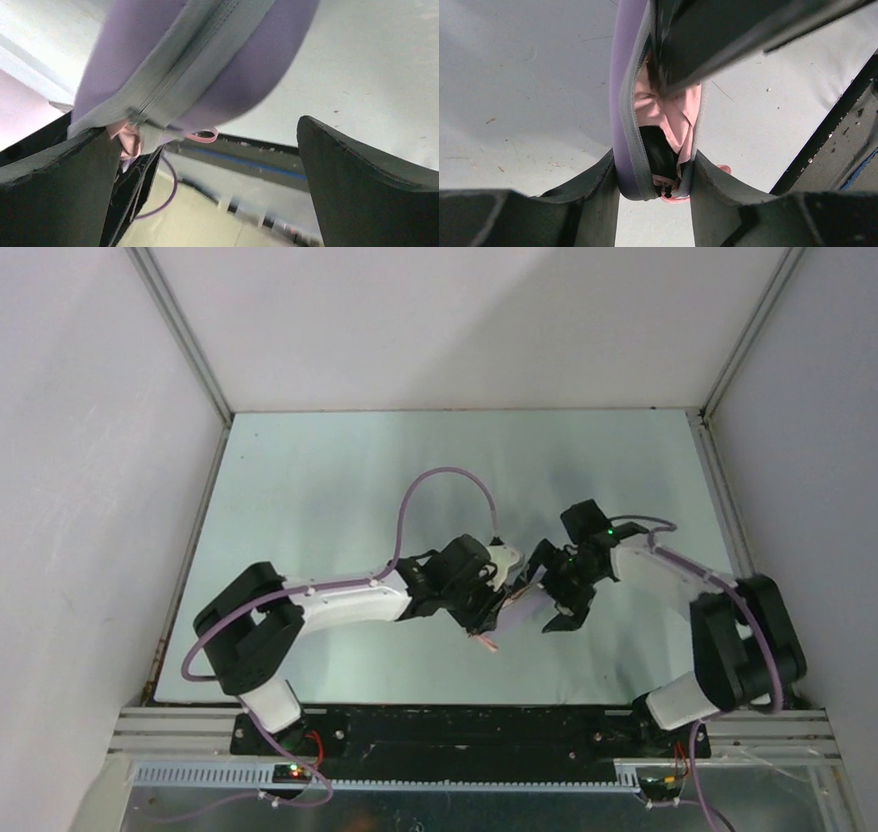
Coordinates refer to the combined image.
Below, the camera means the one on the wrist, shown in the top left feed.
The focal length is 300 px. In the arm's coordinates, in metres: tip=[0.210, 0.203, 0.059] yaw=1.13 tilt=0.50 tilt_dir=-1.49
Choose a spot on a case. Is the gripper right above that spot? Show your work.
Case: pixel (144, 37)
Spot straight below the gripper: (248, 43)
Gap right in the image ≈ -0.027 m
Gap up in the image ≈ 0.054 m
Image right, in the arm's axes = (cos(yaw), sin(yaw)) = (cos(1.13), sin(1.13)) = (0.427, 0.904)
Image up, in the arm's axes = (-sin(yaw), cos(yaw)) = (-0.904, 0.427)
Move = gap right · image right + gap up · image up = -0.027 · (0.427, 0.904) + 0.054 · (-0.904, 0.427) = (-0.060, -0.001) m
New position = tip + move = (0.210, 0.203) + (-0.060, -0.001) = (0.150, 0.202) m
Distance to move = √((-0.060)² + (-0.001)²) = 0.060 m
Lined up (within 0.02 m)? 0.060 ≥ 0.02, so no
